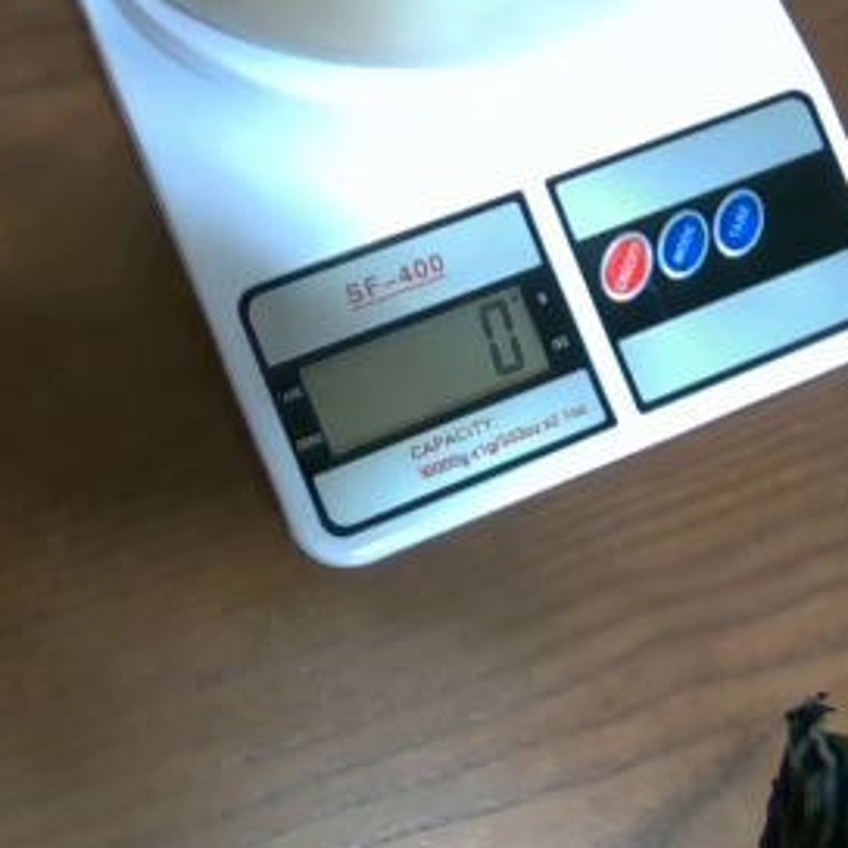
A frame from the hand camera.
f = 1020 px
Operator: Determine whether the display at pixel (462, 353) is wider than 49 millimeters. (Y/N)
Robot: N
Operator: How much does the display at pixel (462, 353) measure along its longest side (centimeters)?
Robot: 5.1
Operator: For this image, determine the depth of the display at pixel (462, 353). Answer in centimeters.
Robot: 21.7
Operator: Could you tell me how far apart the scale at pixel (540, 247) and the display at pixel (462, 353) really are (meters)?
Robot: 0.030
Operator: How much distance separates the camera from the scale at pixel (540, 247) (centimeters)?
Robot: 22.1
